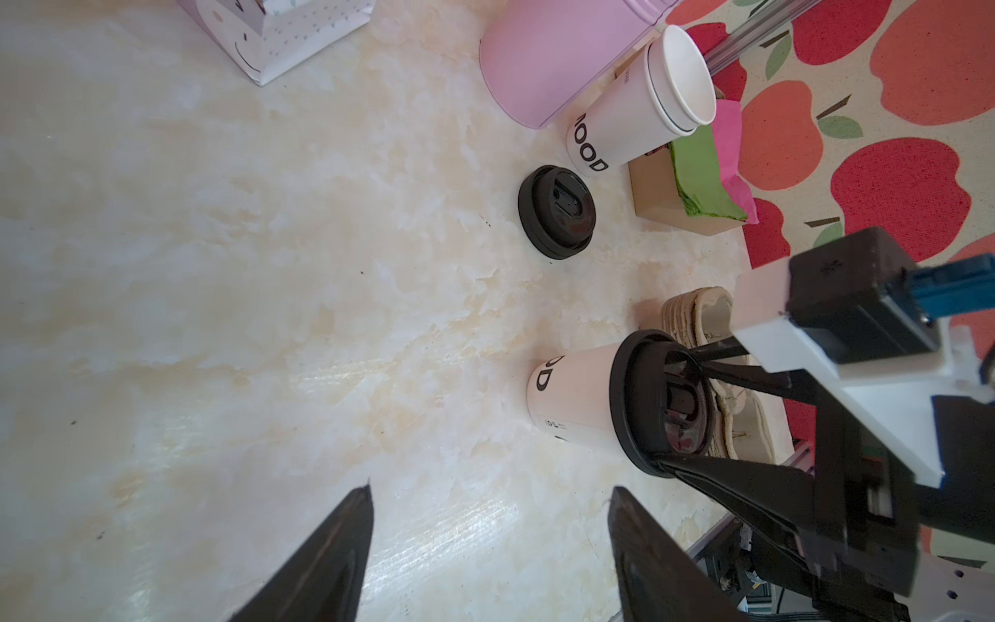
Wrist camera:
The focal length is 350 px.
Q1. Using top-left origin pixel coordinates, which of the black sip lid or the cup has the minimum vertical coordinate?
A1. the cup

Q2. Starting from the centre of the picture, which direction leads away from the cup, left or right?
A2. left

